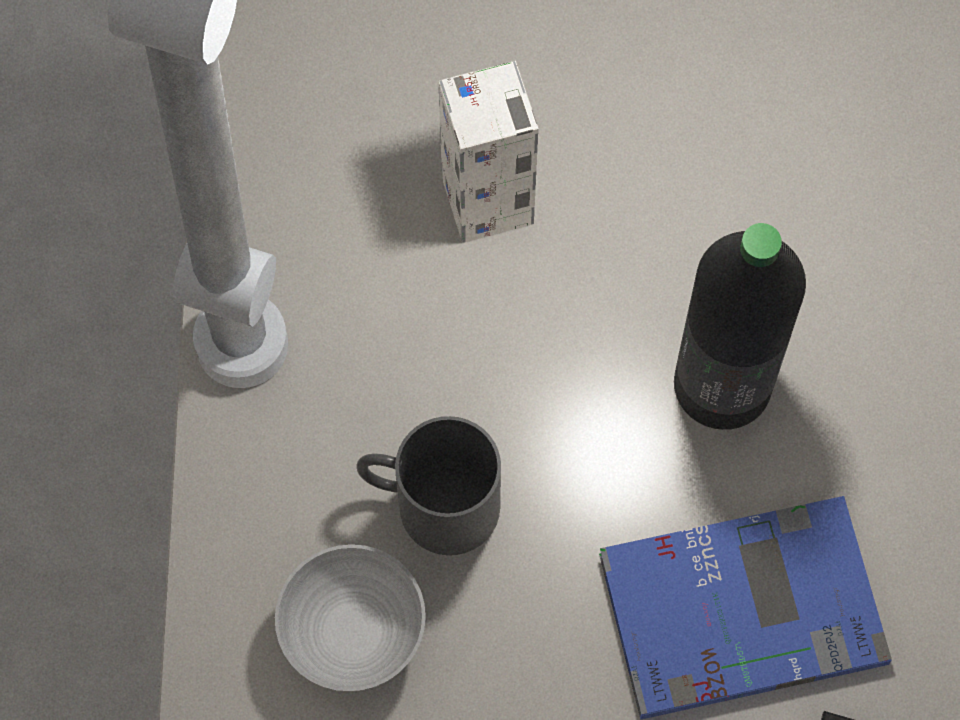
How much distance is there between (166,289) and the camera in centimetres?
310.1

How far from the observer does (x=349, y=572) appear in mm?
1982

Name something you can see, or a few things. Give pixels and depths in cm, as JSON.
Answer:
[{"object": "book", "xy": [743, 607], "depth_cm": 197.2}, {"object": "mug", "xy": [443, 483], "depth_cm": 202.6}]

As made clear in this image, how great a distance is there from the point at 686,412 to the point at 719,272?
0.26 meters

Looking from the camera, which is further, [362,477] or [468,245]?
[468,245]

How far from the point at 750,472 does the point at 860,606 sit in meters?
0.15

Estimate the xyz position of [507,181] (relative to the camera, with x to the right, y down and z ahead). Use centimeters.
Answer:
(2.4, -15.6, 201.9)

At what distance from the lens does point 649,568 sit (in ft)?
6.51

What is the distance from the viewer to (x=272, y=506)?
2.02 meters

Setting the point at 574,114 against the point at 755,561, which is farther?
the point at 574,114

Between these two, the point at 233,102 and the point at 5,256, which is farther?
the point at 5,256

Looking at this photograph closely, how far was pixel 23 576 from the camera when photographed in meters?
2.96

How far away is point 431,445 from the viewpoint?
198.5cm

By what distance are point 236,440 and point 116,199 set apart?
1.18m

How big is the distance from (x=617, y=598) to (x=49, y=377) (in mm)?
1293

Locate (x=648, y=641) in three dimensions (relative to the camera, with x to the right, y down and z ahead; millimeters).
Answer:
(143, 239, 1962)

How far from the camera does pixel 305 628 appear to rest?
6.471ft

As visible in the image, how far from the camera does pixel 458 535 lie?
195.4cm
